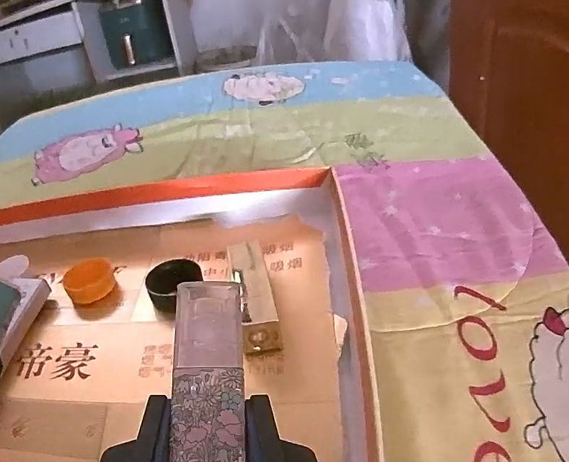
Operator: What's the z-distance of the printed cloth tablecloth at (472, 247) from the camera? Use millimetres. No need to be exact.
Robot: Around 252 mm
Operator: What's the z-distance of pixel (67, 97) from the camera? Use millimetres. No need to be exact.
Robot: Around 1728 mm
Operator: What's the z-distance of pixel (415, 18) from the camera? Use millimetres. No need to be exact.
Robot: Around 1373 mm
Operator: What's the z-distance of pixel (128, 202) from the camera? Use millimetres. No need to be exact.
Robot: Around 270 mm
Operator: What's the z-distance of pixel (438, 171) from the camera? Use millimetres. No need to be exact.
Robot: Around 318 mm
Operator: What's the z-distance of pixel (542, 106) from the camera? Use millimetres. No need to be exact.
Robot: Around 597 mm
